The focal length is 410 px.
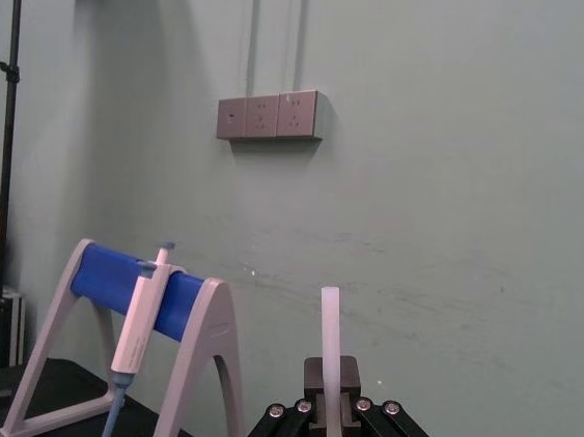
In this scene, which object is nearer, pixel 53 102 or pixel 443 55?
pixel 443 55

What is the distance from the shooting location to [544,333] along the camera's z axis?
563mm

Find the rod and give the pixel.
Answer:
[330,351]

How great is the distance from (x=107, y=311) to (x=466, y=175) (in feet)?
1.965

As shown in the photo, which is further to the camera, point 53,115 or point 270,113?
point 53,115

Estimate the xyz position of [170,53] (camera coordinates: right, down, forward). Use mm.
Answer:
(-318, -435, 1082)

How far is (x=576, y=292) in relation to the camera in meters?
0.542

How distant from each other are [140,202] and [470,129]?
0.874 m

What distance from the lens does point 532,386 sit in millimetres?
569

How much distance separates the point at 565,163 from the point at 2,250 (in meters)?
1.225

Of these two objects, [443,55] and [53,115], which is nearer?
[443,55]

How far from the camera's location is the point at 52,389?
2.302 feet

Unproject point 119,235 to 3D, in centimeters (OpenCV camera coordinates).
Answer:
(-50.1, 5.0, 120.3)

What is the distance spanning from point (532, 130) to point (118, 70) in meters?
1.123

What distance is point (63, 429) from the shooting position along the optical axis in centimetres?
59.2

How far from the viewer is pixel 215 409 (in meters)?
0.950

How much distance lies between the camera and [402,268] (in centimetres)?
69.1

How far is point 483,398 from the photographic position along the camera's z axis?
0.609 meters
